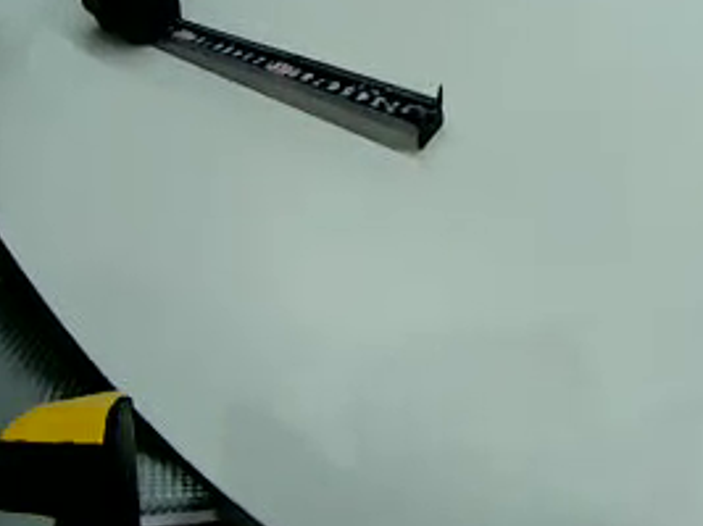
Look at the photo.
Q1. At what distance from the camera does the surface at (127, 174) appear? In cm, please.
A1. 28.8

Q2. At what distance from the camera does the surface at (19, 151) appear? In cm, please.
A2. 31.6

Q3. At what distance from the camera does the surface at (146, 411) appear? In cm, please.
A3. 20.7

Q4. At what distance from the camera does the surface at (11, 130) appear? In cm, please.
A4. 33.1

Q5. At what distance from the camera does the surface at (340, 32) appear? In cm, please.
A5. 34.6

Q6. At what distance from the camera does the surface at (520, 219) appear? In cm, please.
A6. 23.8

